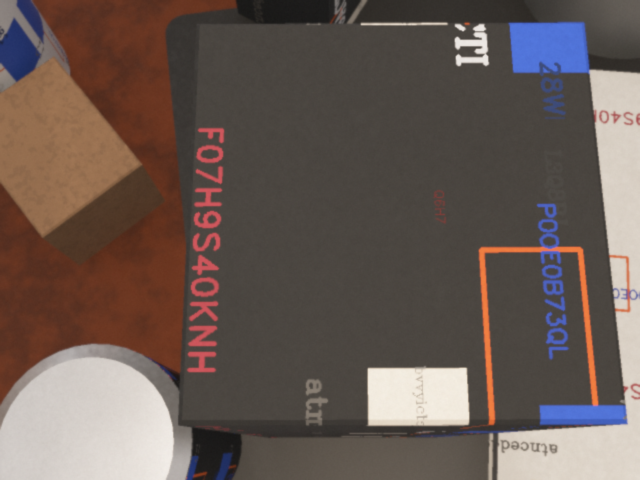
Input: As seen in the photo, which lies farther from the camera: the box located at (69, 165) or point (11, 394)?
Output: the box located at (69, 165)
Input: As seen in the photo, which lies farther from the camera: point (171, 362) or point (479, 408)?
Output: point (171, 362)
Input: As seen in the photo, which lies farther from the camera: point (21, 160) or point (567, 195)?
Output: point (21, 160)
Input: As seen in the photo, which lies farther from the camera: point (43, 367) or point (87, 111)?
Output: point (87, 111)
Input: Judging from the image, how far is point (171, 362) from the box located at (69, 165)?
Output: around 96 mm
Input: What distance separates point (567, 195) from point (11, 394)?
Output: around 149 mm
